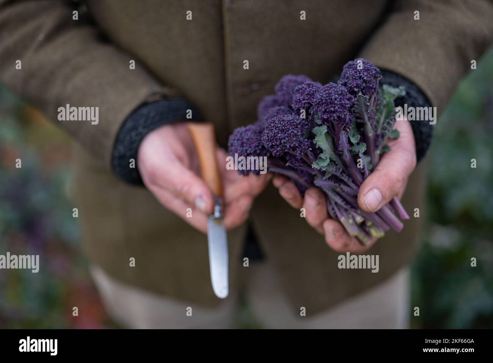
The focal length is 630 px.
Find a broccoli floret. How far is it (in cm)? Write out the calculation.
Position in the image: (247, 143)
Opposite edges: (244, 175), (250, 124)
Size in the image = √((250 − 244)² + (175 − 124)²) = 51 px
Real size ≈ 4.4 cm
Depth = focal length × real size / size in the image = 630 × 4.4 / 51 = 54.4 cm
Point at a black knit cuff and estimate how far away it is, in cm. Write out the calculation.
Position in the image: (412, 102)
Opposite edges: (389, 70), (427, 150)
Size in the image = √((427 − 389)² + (150 − 70)²) = 89 px
Real size ≈ 8.2 cm
Depth = focal length × real size / size in the image = 630 × 8.2 / 89 = 58.0 cm
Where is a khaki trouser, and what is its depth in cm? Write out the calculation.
Position in the image: (259, 302)
Opposite edges: (103, 302), (407, 306)
Size in the image = √((407 − 103)² + (306 − 302)²) = 304 px
Real size ≈ 38.9 cm
Depth = focal length × real size / size in the image = 630 × 38.9 / 304 = 80.6 cm
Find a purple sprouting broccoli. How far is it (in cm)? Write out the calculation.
Position in the image: (329, 141)
Opposite edges: (280, 79), (399, 231)
Size in the image = √((399 − 280)² + (231 − 79)²) = 193 px
Real size ≈ 16.3 cm
Depth = focal length × real size / size in the image = 630 × 16.3 / 193 = 53.2 cm
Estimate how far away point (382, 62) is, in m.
0.599
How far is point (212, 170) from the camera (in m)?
0.634
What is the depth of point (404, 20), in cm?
62.8
